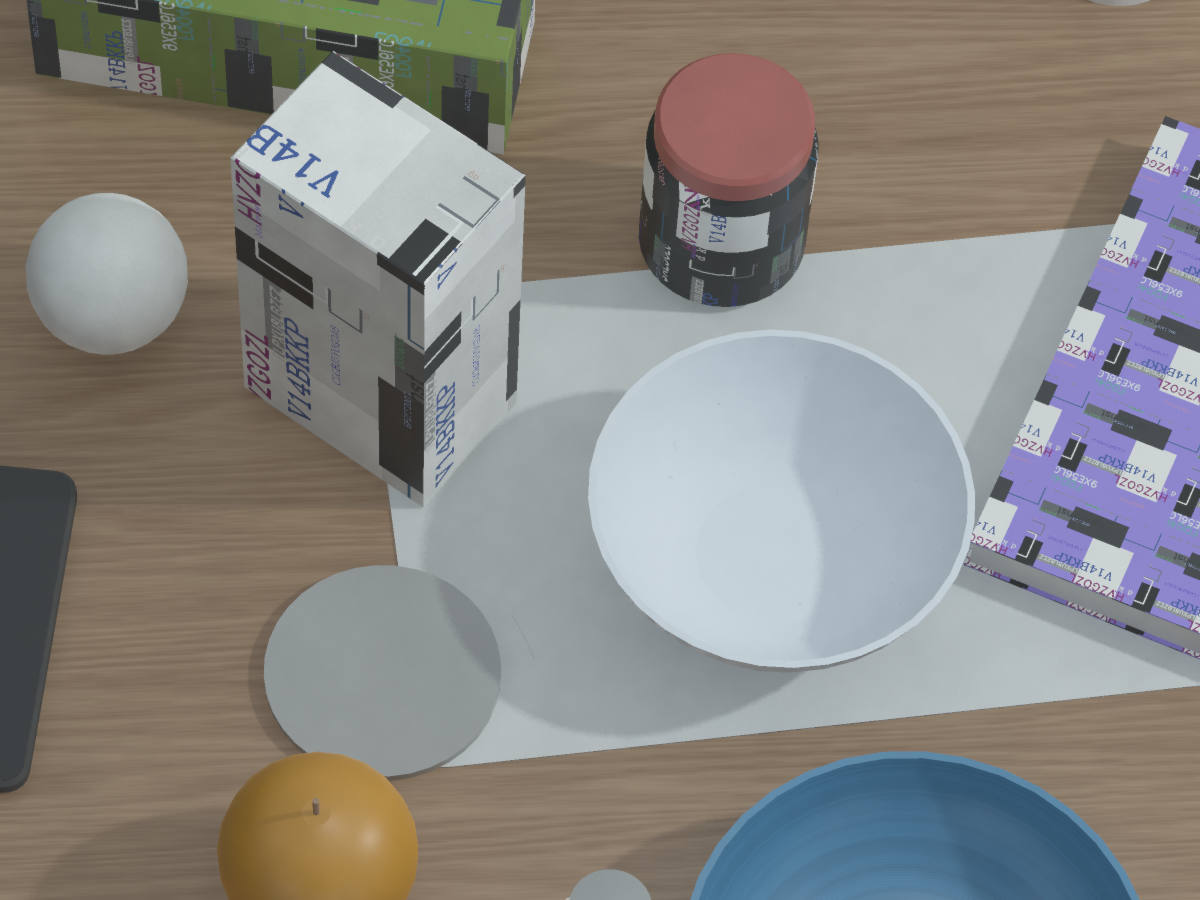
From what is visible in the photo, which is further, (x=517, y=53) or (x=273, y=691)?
(x=517, y=53)

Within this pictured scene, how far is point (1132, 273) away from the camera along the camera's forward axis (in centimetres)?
191.0

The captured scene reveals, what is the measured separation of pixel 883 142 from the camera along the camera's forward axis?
1.96 metres

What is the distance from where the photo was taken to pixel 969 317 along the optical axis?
1920mm

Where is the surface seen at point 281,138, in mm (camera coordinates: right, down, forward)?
(-122, -120, 1745)

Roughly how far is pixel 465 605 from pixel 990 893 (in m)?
0.24

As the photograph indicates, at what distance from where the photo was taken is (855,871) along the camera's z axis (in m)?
1.78

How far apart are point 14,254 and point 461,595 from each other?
0.823 feet

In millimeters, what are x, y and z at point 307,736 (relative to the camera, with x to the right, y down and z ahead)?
(-116, 114, 1806)

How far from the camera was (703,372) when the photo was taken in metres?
1.85

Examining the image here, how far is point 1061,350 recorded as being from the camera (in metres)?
1.89

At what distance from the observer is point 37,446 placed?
1.87 m

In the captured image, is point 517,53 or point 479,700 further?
point 517,53

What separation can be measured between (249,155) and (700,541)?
0.848 feet

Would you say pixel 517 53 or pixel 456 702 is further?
pixel 517 53

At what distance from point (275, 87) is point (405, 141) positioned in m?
0.21

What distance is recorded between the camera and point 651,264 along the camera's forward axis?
1914mm
